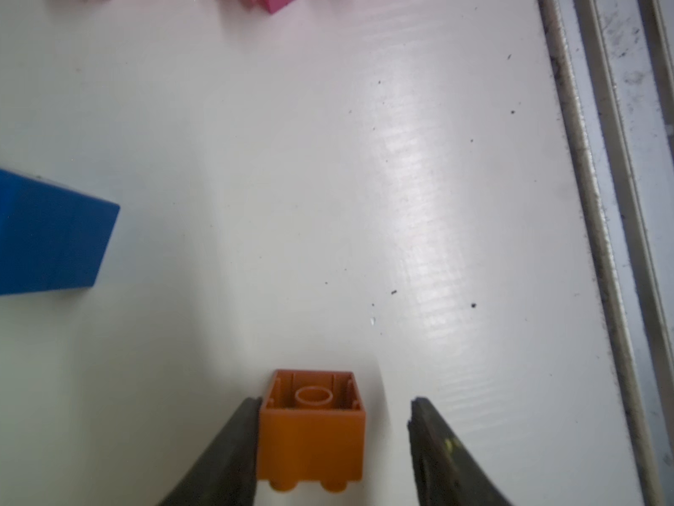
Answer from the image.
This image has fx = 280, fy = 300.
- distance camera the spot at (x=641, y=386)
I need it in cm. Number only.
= 12.2
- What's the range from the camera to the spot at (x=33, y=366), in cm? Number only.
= 10.8
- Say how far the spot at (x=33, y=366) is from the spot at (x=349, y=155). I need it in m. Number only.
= 0.145
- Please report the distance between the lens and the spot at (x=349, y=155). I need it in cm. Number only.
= 11.8
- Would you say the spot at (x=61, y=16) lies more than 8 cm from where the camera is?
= Yes.
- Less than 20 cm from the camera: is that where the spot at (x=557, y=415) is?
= Yes.
